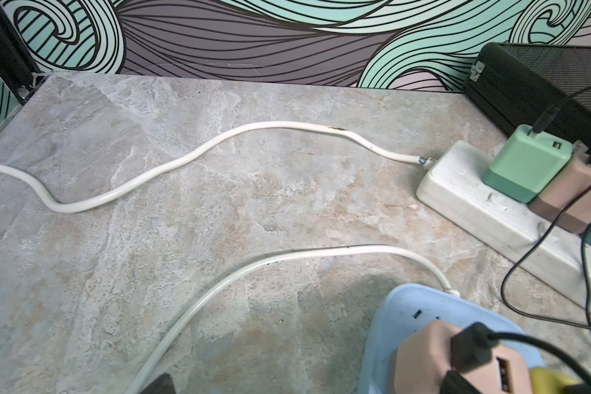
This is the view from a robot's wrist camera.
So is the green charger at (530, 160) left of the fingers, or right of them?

right

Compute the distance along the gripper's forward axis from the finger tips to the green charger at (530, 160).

14.4 cm

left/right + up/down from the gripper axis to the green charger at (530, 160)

17.4 cm to the right, 4.2 cm up

